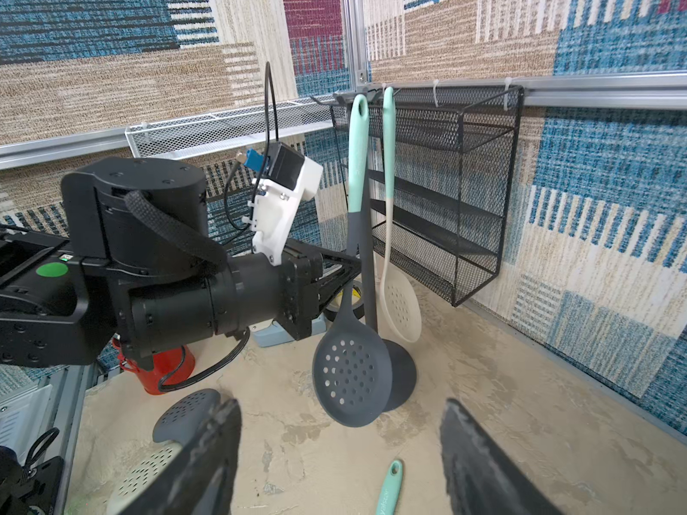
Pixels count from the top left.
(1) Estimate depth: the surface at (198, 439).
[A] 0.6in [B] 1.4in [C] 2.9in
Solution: C
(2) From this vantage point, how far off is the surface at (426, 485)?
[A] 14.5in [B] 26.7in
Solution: A
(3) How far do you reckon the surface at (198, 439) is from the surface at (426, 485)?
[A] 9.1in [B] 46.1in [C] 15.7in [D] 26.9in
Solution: C
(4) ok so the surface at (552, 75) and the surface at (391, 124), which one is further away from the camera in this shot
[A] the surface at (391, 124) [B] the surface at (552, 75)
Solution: B
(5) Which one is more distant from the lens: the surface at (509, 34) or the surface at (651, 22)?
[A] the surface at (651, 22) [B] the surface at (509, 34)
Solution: B
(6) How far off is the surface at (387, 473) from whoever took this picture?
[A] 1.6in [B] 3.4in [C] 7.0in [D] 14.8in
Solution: D
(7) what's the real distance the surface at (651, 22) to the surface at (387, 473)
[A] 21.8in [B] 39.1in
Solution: A
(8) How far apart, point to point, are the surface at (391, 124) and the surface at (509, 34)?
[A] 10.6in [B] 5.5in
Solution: A
